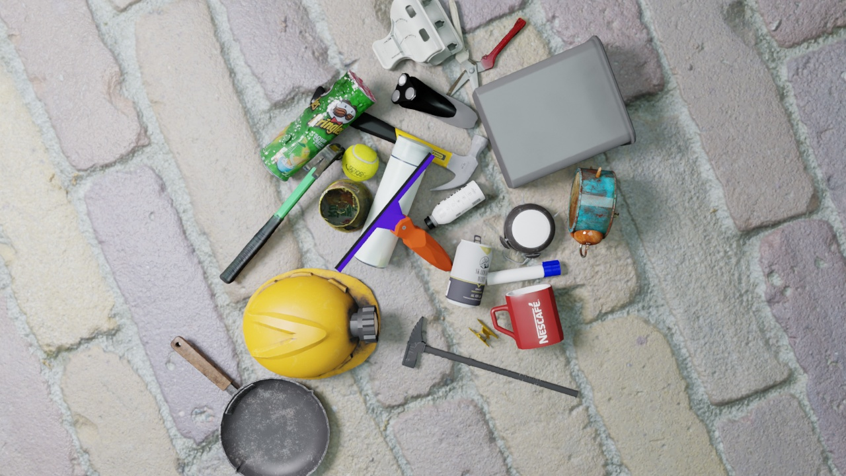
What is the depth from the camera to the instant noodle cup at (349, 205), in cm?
106.1
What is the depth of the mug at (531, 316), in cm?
107.5
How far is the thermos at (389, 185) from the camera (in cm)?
106.2
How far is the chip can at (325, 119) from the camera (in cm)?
105.9
